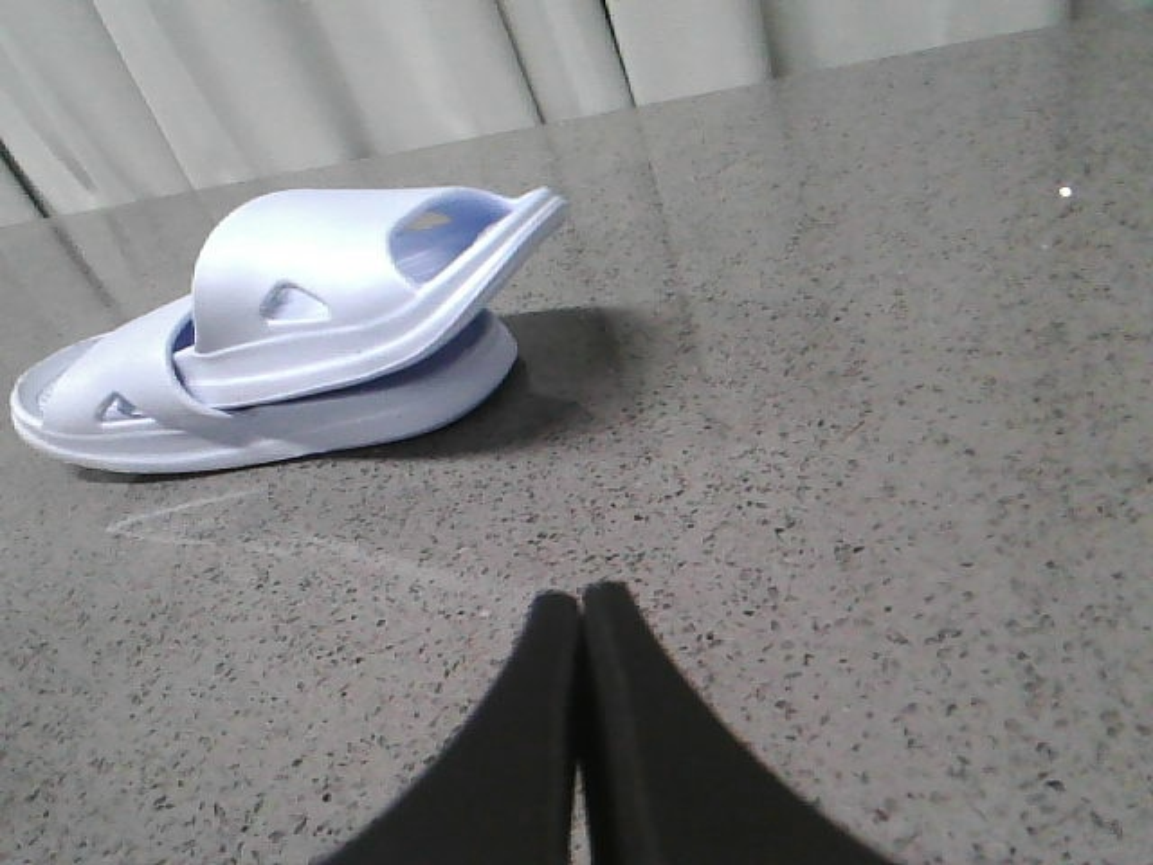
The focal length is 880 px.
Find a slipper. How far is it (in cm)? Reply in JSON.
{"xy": [326, 289], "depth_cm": 29.6}
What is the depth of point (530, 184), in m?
0.552
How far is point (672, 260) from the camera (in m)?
0.411
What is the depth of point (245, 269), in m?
0.309
